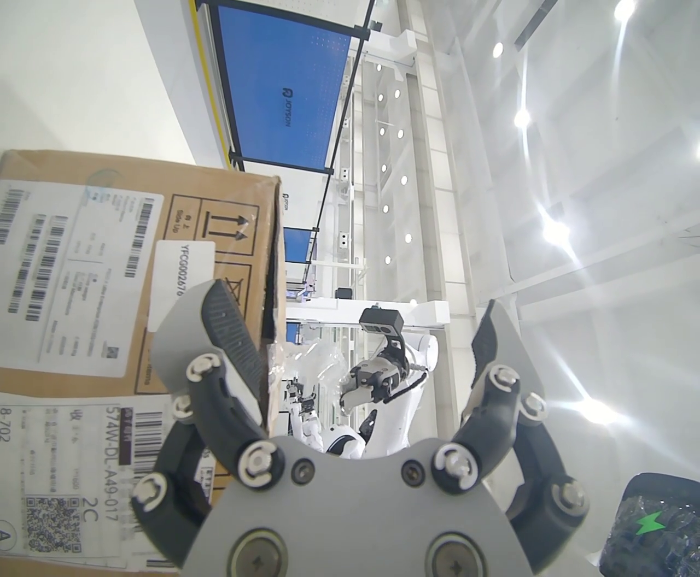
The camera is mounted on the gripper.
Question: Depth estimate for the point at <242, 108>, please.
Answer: 2233 millimeters

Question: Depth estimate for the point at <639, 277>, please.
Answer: 2444 millimeters

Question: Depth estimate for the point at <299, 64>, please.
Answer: 1923 millimeters

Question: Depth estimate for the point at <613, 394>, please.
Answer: 2563 millimeters

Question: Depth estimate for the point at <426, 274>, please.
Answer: 5407 millimeters

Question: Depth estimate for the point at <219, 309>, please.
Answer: 97 millimeters

